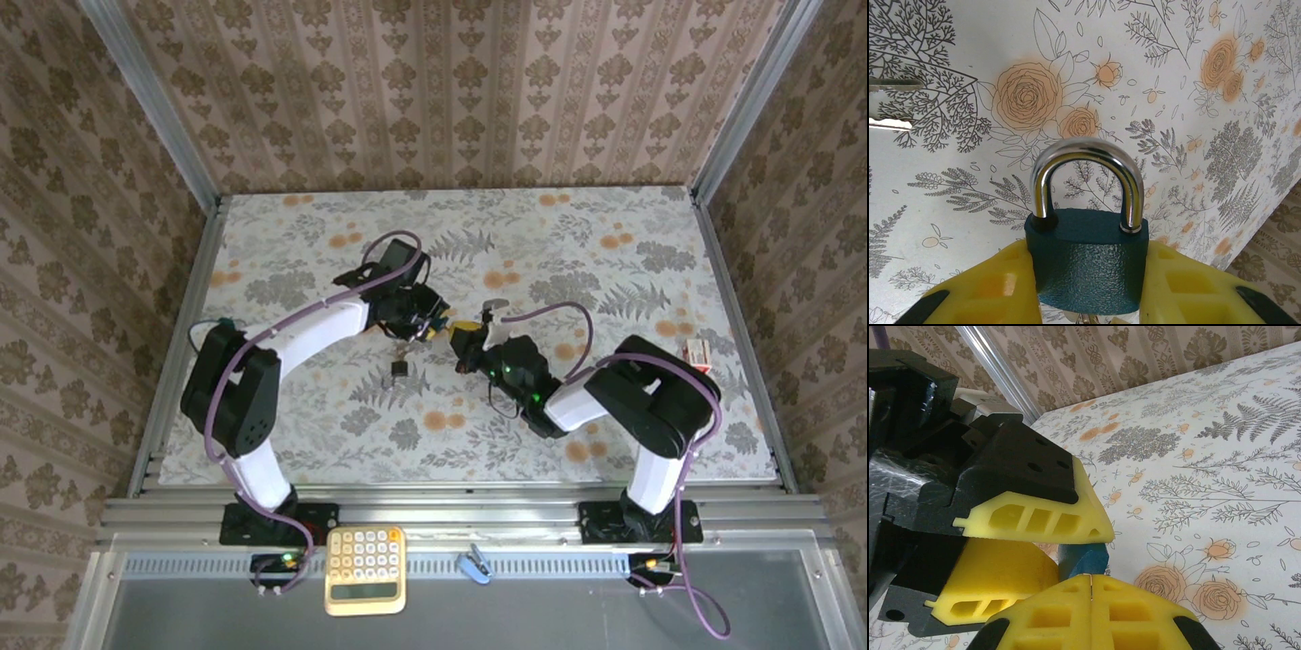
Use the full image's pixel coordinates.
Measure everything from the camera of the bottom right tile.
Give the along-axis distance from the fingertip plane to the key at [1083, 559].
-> 1.6 cm
